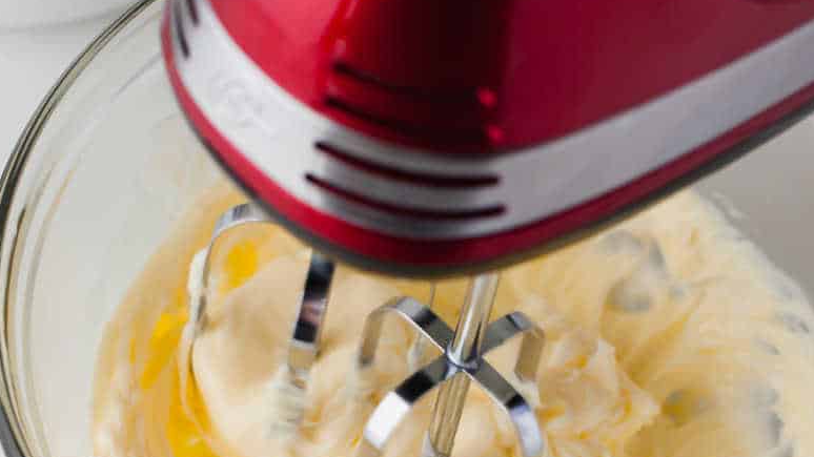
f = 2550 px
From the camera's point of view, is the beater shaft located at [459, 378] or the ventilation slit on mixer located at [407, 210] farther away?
the beater shaft
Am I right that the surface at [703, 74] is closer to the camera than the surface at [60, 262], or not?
yes
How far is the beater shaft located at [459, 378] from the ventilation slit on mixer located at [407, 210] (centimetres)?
approx. 13.7 centimeters
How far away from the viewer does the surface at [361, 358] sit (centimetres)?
approx. 60.0 centimeters
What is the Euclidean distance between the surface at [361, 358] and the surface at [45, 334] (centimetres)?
approx. 8.0 centimeters
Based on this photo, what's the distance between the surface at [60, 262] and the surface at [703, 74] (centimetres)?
approx. 22.7 centimeters
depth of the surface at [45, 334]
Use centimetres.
approx. 62.1 centimeters
